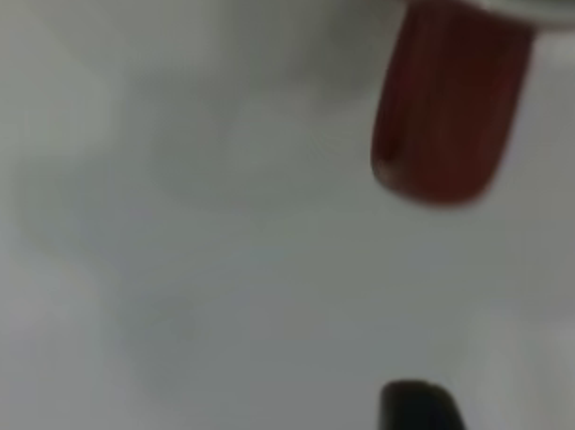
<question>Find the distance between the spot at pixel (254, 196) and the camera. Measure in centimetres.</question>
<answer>Approximately 27.0 centimetres.</answer>
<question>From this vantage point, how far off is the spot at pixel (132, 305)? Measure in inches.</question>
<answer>Estimated at 10.9 inches.</answer>
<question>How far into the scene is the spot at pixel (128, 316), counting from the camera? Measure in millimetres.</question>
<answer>The depth is 279 millimetres.</answer>
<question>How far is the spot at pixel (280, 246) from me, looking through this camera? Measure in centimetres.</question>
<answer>I'd say 27.3 centimetres.</answer>
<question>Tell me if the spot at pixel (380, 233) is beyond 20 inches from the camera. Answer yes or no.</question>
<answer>No</answer>
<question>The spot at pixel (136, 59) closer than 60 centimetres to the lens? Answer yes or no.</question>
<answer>Yes</answer>
